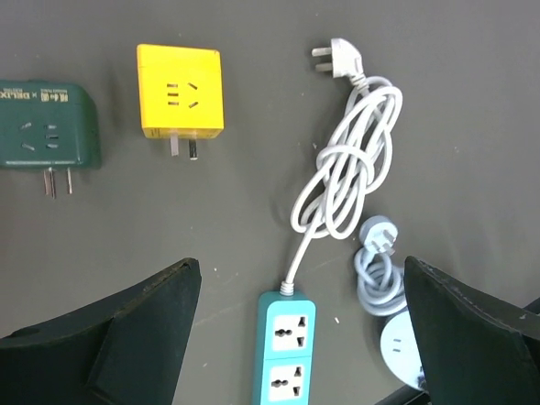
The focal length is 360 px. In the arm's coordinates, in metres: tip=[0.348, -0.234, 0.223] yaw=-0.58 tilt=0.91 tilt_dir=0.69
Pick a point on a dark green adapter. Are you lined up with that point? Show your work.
Dark green adapter: pixel (46, 124)
Going straight down, the gripper lands at: (227, 237)
Error right in the picture ≈ -0.129 m
Error up in the picture ≈ 0.083 m
Picture right, in the arm's axes = (cos(yaw), sin(yaw)) = (cos(-0.58), sin(-0.58)) = (0.836, -0.548)
Picture up, in the arm's axes = (-sin(yaw), cos(yaw)) = (0.548, 0.836)
Move = error right * picture right + error up * picture up = -0.129 * (0.836, -0.548) + 0.083 * (0.548, 0.836) = (-0.062, 0.140) m
Goal = tip + move = (0.348, -0.234) + (-0.062, 0.140) = (0.286, -0.094) m
Length of the move = sqrt((-0.062)^2 + 0.140^2) = 0.153 m
Lined up (within 0.02 m)? 0.153 >= 0.02, so no
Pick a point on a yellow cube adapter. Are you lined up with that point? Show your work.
Yellow cube adapter: pixel (180, 90)
Going straight down, the gripper lands at: (227, 237)
Error right in the picture ≈ -0.043 m
Error up in the picture ≈ 0.114 m
Picture right, in the arm's axes = (cos(yaw), sin(yaw)) = (cos(-0.58), sin(-0.58)) = (0.836, -0.548)
Picture up, in the arm's axes = (-sin(yaw), cos(yaw)) = (0.548, 0.836)
Move = error right * picture right + error up * picture up = -0.043 * (0.836, -0.548) + 0.114 * (0.548, 0.836) = (0.027, 0.119) m
Goal = tip + move = (0.348, -0.234) + (0.027, 0.119) = (0.375, -0.115) m
Length of the move = sqrt(0.027^2 + 0.119^2) = 0.122 m
Lined up (within 0.02 m)? 0.122 >= 0.02, so no
